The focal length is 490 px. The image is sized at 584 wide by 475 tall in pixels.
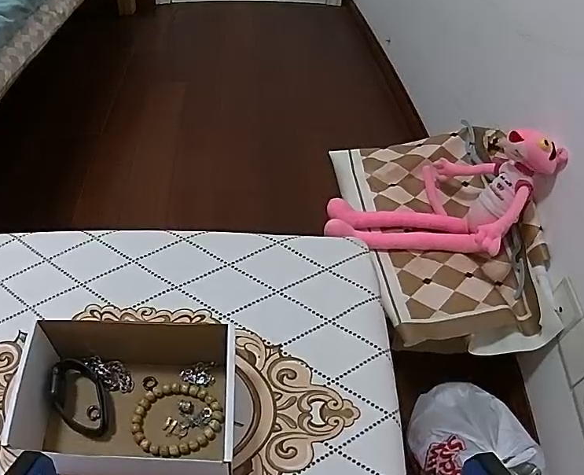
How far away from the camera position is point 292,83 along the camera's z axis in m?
1.68

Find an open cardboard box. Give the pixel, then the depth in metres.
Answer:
(25, 397), 0.335 metres

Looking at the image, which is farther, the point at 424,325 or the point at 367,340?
the point at 424,325

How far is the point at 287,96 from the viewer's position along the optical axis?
1611 mm

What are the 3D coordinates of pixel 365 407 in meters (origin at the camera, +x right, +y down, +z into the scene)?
(0.069, 0.153, 0.419)

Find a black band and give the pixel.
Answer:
[82, 405]

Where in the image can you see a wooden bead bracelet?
(176, 418)

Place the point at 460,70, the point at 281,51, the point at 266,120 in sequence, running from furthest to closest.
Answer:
1. the point at 281,51
2. the point at 266,120
3. the point at 460,70

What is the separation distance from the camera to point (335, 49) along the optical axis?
1916mm

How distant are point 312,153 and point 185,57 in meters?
0.76

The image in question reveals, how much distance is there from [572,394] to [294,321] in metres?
0.55

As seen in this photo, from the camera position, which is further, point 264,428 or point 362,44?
point 362,44

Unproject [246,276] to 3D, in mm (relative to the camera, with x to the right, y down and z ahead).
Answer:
(-48, 41, 509)

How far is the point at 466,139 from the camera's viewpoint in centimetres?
100.4

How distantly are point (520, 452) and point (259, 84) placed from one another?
4.615 feet

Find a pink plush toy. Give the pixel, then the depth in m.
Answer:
[457,208], 0.942 m

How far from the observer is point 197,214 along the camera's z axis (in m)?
1.19

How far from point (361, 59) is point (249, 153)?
32.18 inches

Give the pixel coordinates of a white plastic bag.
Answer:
(473, 444)

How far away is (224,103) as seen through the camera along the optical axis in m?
1.55

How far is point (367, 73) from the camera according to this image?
1.80m

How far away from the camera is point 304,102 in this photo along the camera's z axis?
1.59 metres
